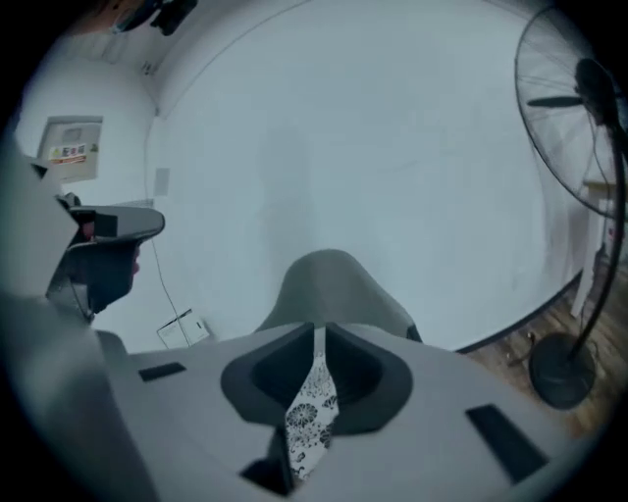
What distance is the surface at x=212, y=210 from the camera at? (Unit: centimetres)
65.7 centimetres.

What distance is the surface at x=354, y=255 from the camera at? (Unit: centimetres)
53.3 centimetres.

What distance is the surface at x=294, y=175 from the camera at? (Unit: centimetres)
51.1 centimetres.

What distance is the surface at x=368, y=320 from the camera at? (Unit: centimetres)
42.4 centimetres.

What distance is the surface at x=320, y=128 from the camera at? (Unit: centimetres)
44.0 centimetres.

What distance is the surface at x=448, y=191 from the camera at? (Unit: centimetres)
39.0 centimetres.

